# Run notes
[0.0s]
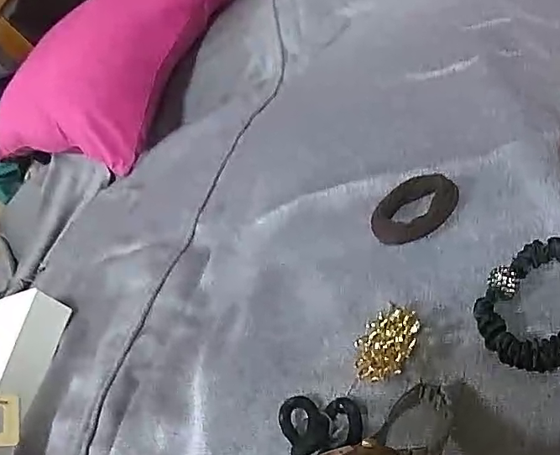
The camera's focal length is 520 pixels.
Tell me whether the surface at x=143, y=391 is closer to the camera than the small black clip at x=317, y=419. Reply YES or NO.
NO.
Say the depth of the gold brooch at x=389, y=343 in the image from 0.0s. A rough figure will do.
Around 214 mm.
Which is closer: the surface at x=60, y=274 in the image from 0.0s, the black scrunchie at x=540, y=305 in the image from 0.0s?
The black scrunchie at x=540, y=305 in the image from 0.0s, it seems.
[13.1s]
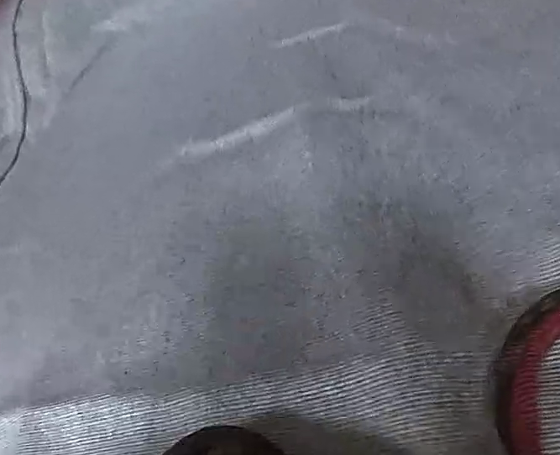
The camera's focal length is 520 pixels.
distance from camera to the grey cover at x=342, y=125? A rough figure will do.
Around 192 mm.
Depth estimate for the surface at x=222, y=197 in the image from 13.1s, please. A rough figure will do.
The camera is 199 mm from the surface at x=222, y=197 in the image from 13.1s.
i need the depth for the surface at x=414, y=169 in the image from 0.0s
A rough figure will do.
Around 297 mm.
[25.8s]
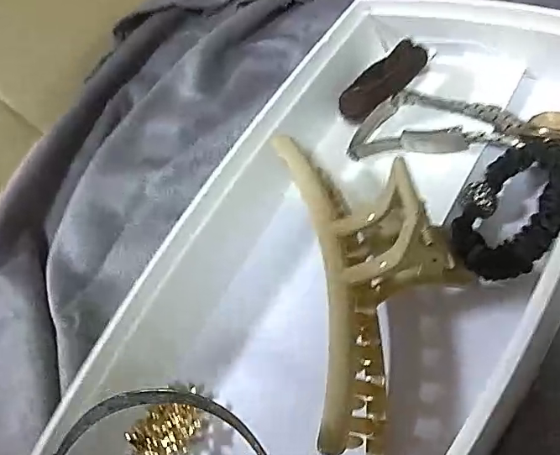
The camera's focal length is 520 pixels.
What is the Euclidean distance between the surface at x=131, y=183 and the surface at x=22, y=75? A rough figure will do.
It's about 221 mm.
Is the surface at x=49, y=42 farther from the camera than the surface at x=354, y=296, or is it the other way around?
That would be the surface at x=49, y=42.
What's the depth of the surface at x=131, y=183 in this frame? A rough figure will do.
Somewhere near 299 mm.
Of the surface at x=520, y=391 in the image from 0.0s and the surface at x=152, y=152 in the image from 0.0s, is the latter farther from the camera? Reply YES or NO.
YES.
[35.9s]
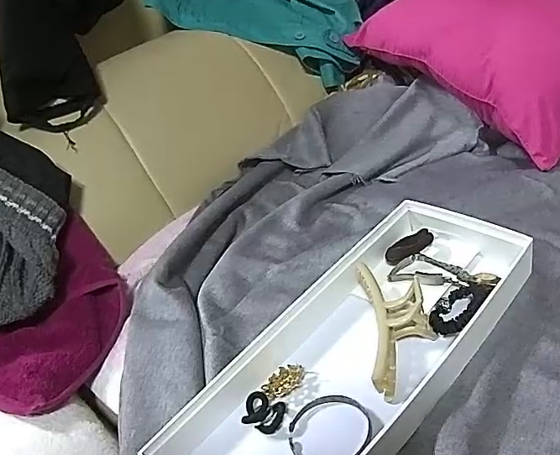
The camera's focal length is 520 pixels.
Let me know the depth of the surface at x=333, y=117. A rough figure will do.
It's about 772 mm away.
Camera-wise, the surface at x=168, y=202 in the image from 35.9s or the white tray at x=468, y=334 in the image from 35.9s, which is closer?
The white tray at x=468, y=334 in the image from 35.9s sits closer.
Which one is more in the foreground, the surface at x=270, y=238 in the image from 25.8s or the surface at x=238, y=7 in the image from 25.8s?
Going with the surface at x=270, y=238 in the image from 25.8s.
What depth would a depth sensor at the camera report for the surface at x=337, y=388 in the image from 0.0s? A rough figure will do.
I'd say 222 mm.
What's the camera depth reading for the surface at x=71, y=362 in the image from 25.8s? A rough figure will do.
240 mm or so.
